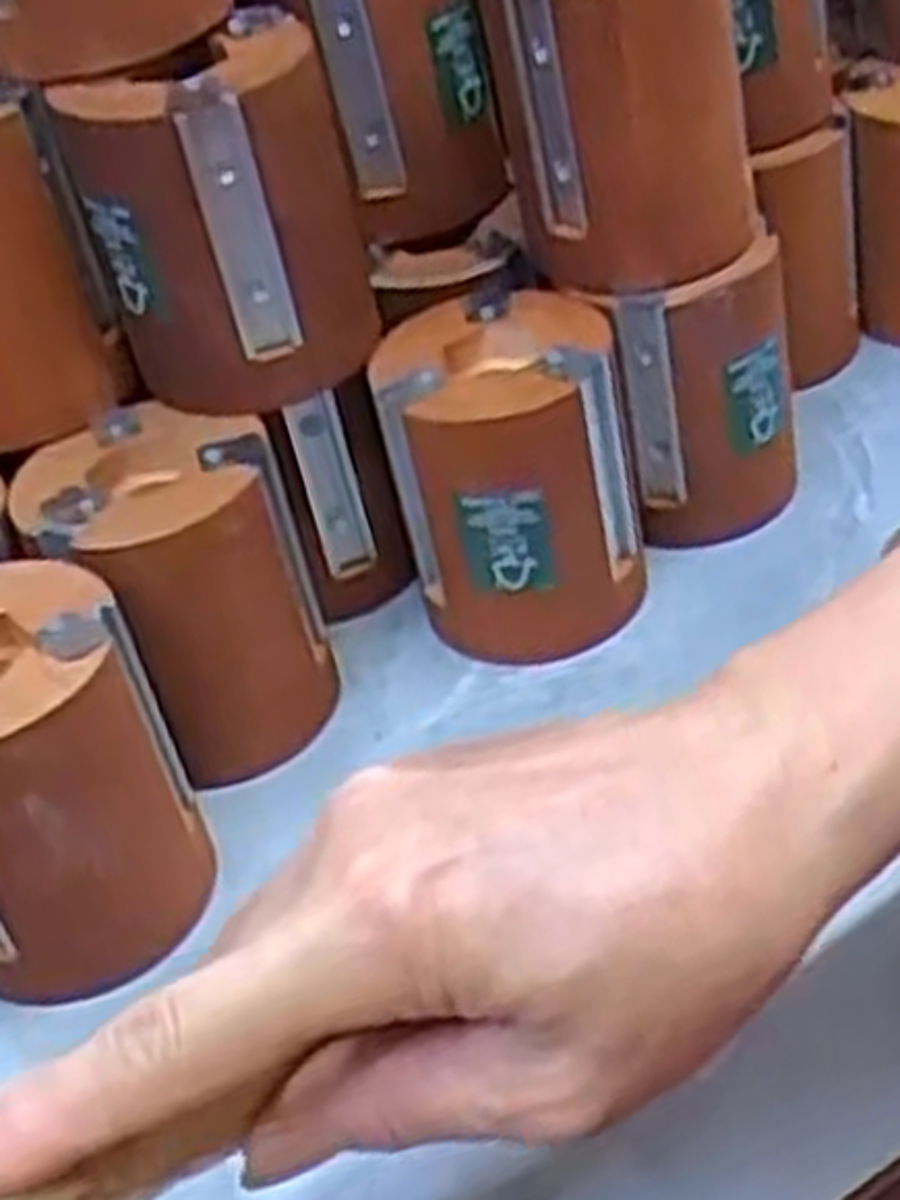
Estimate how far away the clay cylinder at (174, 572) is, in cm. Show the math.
Endpoints: (99, 420), (319, 734)
Physical size ≈ 12.5 cm
Apparent size = √((319 − 99)² + (734 − 420)²) = 383 px
Focal length ≈ 1640 px
Depth = focal length × physical size / apparent size = 1640 × 12.5 / 383 = 53.5 cm
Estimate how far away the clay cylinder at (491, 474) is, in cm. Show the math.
Endpoints: (474, 291), (560, 660)
Physical size ≈ 12.8 cm
Apparent size = √((560 − 474)² + (660 − 291)²) = 379 px
Depth = focal length × physical size / apparent size = 1640 × 12.8 / 379 = 55.4 cm
